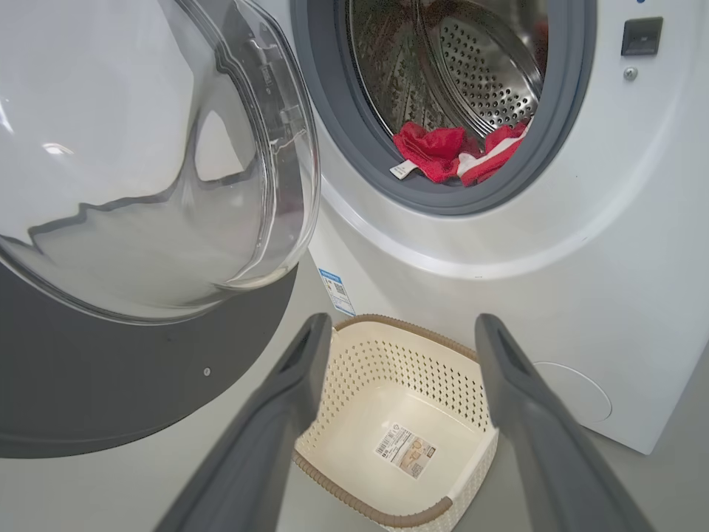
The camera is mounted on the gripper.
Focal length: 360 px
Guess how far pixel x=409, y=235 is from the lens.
18.7 in.
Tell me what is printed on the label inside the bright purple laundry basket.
The basket is cream, not purple.
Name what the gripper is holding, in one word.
Nothing
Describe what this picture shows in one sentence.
An open front-loading washing machine has red and white fabric in its drum, with an empty cream basket on the floor below and two gripper fingers in the foreground.
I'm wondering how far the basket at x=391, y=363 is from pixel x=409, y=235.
8.5 in.
